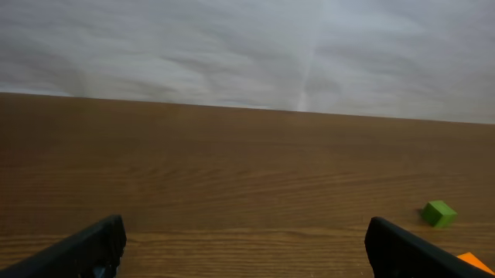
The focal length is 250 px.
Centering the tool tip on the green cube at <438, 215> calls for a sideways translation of 263 millimetres to the right.
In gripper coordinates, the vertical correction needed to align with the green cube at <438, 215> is 176 millimetres down.
